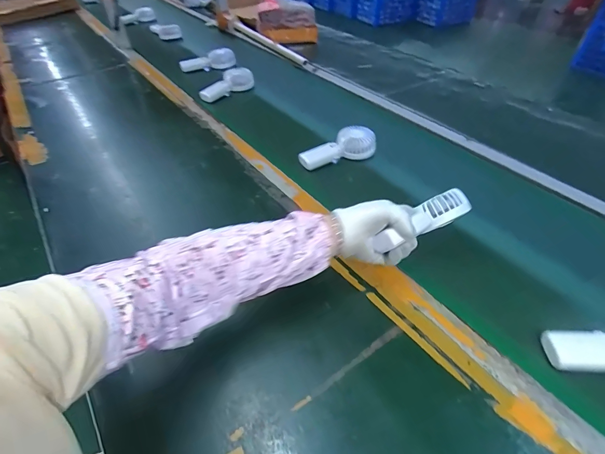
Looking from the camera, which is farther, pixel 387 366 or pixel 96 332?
pixel 387 366

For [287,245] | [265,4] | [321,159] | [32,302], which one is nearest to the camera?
[32,302]

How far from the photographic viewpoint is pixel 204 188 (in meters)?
0.717

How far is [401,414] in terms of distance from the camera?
379 mm

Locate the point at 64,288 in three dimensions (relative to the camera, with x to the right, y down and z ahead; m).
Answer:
(-0.178, 0.046, 0.250)

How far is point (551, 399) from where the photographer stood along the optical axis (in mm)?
395

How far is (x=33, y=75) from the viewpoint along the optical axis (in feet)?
3.368

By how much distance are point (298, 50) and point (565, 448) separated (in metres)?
1.317

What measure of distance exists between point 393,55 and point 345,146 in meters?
0.724

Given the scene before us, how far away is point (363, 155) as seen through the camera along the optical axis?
76.2cm

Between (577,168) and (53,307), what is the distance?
43.20 inches

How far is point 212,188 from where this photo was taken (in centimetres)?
71.0

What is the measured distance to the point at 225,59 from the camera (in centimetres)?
110.3

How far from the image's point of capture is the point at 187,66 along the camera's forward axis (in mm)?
1098

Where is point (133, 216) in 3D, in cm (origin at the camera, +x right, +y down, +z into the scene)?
(-36.0, -2.2, 71.1)

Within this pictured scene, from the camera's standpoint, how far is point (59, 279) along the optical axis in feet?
0.828

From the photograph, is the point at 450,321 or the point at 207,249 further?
the point at 450,321

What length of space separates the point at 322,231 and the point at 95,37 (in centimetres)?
146.7

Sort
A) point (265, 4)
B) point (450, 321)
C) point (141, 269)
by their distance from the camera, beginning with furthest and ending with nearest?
point (265, 4) > point (450, 321) > point (141, 269)

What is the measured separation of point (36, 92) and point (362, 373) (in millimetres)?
1207

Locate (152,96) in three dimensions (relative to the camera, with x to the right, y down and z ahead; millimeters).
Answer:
(-439, -380, 978)

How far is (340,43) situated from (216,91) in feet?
1.959

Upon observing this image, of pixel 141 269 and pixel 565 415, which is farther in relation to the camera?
pixel 565 415
